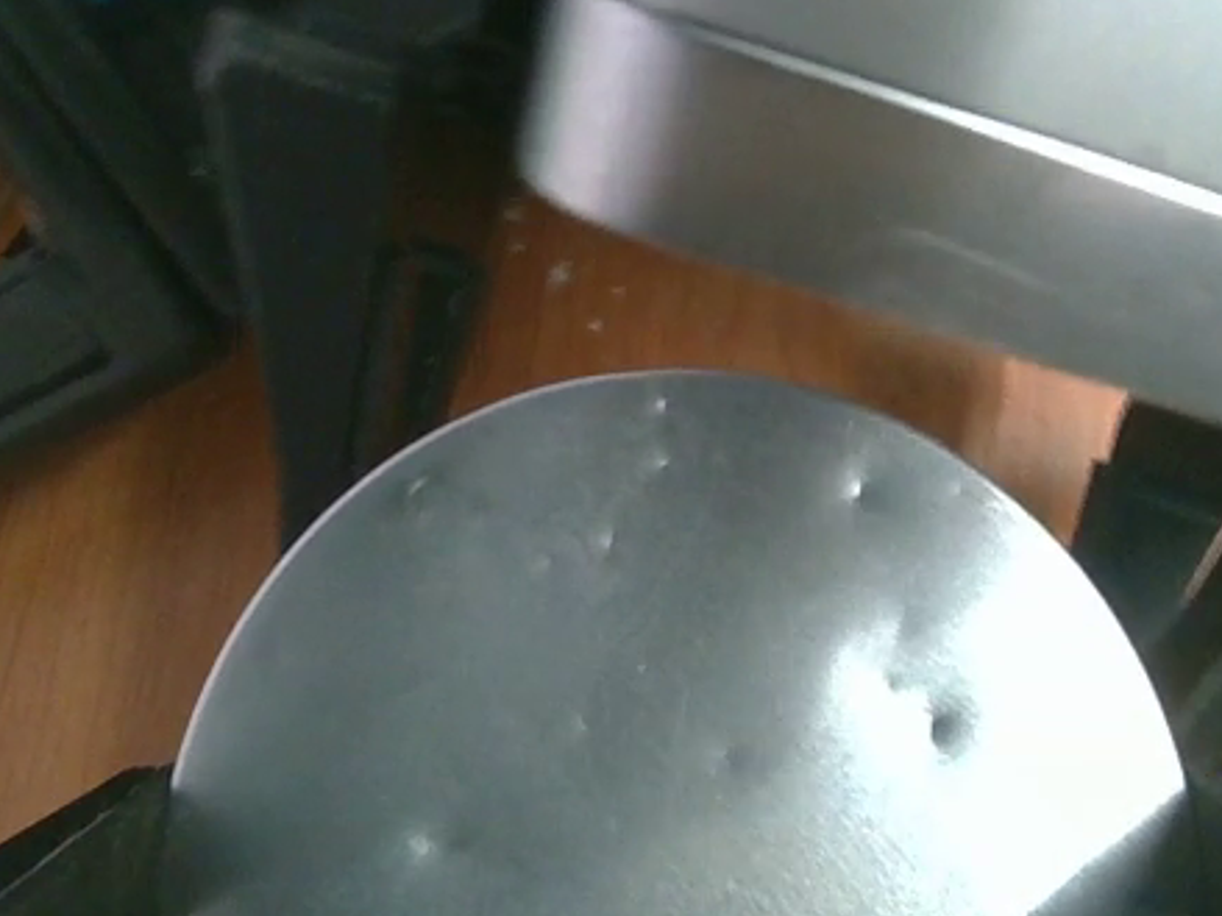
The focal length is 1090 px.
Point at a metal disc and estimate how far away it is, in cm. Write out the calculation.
Position in the image: (677, 750)
Opposite edges: (185, 741), (1170, 741)
Span in the image = 1170 - 185 = 985 px
True span ~ 7.9 cm
Distance from the camera = focal length * true span / span in the image = 1090 * 7.9 / 985 = 8.7 cm
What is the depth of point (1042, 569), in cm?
8.9
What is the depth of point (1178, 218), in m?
0.064
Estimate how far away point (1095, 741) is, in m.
0.086
